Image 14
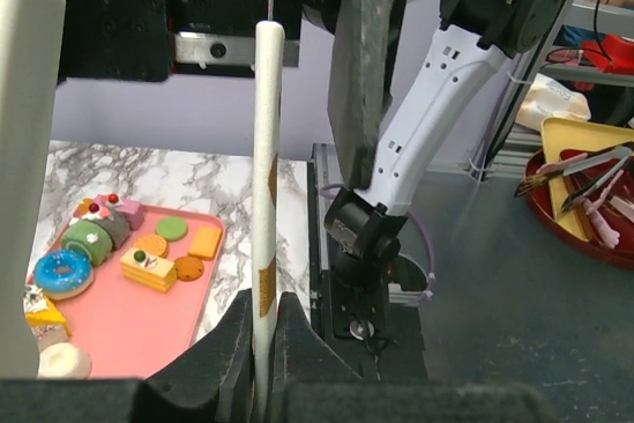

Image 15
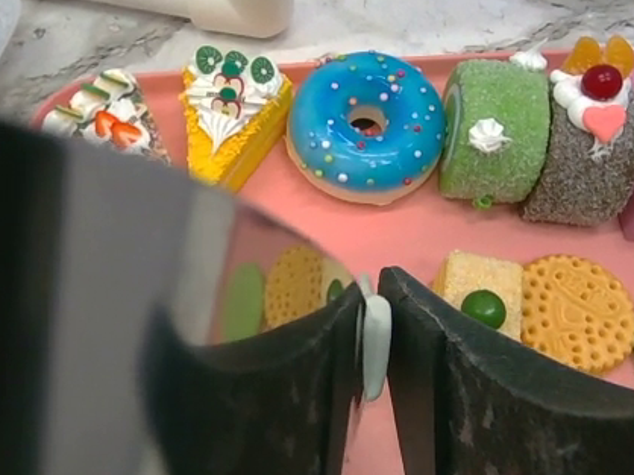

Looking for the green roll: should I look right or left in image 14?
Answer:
left
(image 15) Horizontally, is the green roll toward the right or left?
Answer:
right
